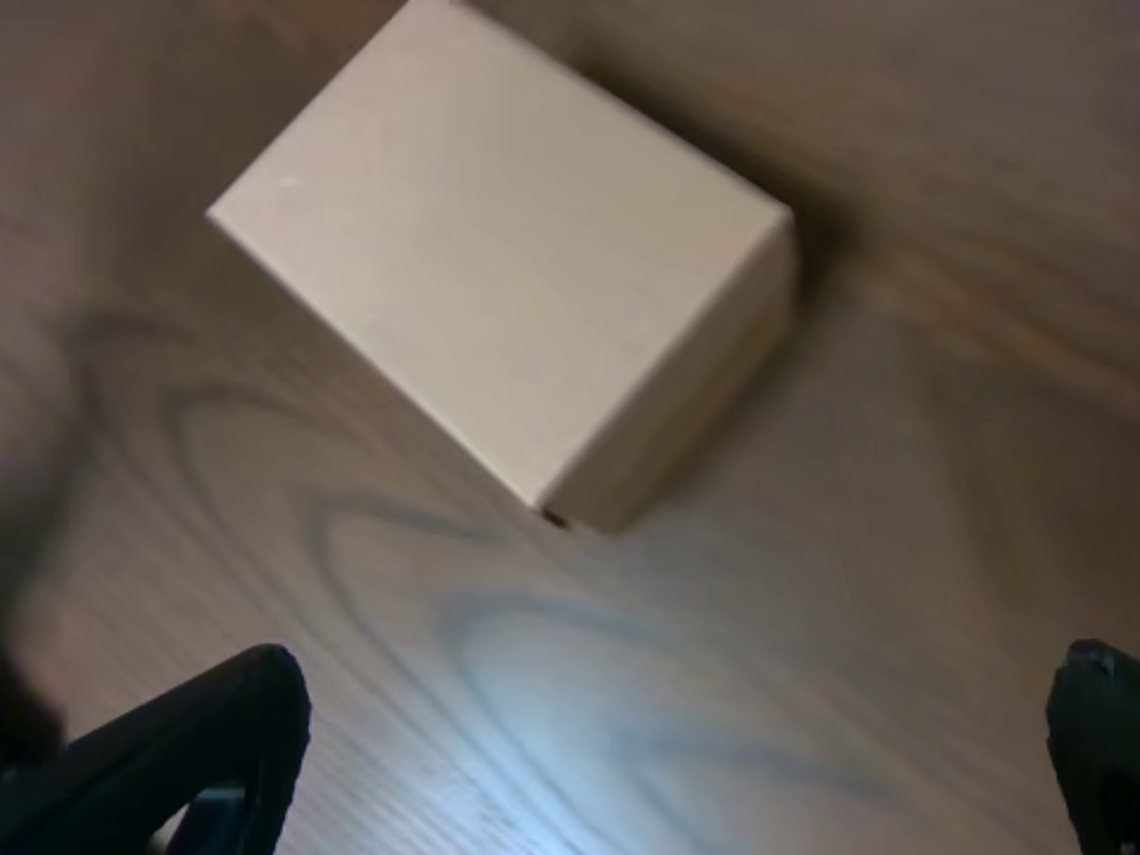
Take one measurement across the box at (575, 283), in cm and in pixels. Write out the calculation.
Actual span ≈ 21.2 cm
Endpoints: (341, 72), (718, 412)
Span in pixels = √((718 − 341)² + (412 − 72)²) = 508 px
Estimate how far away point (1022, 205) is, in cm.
35.6
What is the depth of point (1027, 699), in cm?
30.2
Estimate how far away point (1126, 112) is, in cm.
35.9
